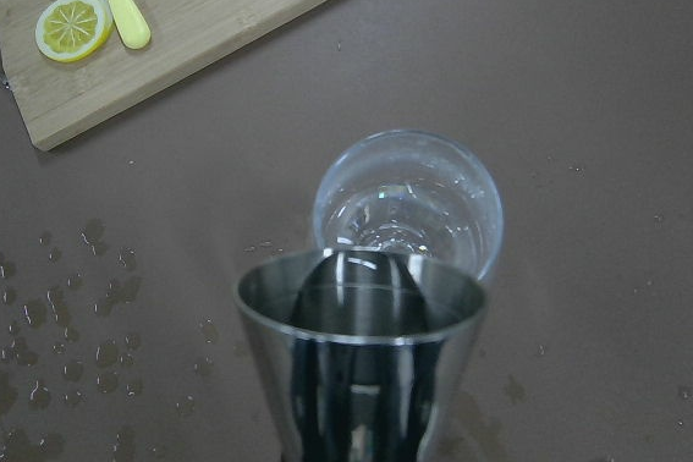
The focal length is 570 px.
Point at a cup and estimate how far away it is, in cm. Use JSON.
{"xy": [339, 383], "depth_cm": 22.0}
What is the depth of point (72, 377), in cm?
38.1
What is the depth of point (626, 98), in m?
0.392
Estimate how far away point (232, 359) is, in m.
0.371
